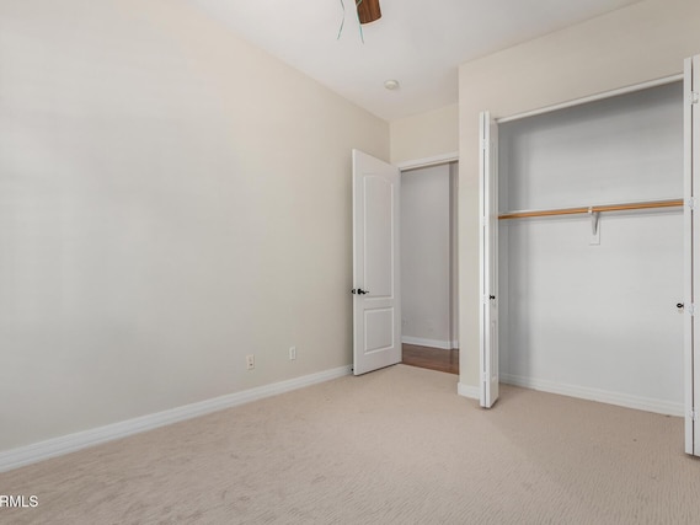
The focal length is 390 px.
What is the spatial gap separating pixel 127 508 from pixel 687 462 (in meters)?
2.94

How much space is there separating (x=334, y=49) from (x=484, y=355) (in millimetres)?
2821

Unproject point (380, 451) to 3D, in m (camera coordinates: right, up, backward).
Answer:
(0.18, -1.14, -2.34)

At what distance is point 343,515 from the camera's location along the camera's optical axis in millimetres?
1726

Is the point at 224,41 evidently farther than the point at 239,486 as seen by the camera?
Yes

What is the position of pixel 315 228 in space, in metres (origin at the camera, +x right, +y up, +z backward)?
(-0.34, 0.34, -3.85)

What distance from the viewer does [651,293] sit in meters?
3.12

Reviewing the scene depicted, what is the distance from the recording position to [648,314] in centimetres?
312

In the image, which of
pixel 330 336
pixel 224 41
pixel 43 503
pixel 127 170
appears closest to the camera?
pixel 43 503

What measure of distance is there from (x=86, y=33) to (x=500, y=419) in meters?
3.77

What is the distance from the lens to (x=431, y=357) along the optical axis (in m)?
4.99

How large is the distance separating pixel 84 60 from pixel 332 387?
3.11 m

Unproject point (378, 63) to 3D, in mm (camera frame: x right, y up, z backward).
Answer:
(254, 1800, -3510)

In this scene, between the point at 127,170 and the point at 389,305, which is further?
the point at 389,305

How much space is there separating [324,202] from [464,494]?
282 centimetres

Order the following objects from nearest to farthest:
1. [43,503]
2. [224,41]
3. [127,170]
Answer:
[43,503]
[127,170]
[224,41]

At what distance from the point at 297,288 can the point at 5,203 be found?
2168mm

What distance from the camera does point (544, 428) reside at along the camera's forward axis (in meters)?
2.70

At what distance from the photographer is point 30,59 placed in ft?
7.13

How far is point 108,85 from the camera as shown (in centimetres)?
246

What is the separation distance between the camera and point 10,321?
2.10 m

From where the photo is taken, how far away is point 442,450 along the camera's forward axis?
235 cm

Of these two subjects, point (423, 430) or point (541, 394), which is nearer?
point (423, 430)
